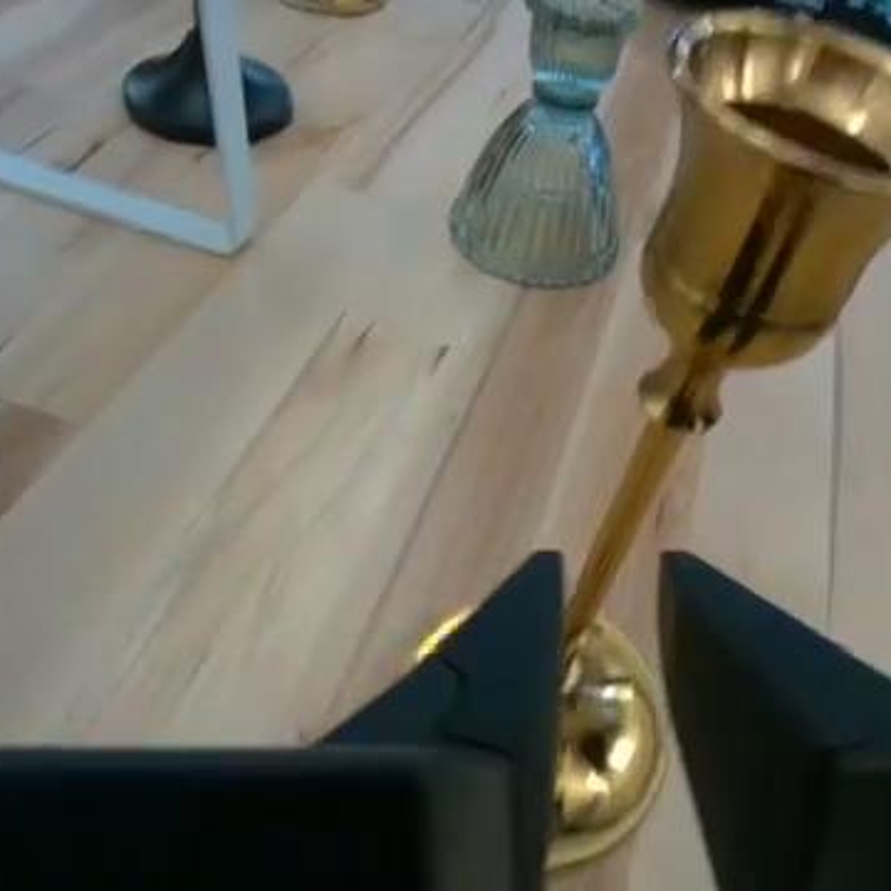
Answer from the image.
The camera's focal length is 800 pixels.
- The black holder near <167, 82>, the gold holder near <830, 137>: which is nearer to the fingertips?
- Should be the gold holder.
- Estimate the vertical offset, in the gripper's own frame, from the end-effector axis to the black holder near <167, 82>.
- Go 88 mm up.
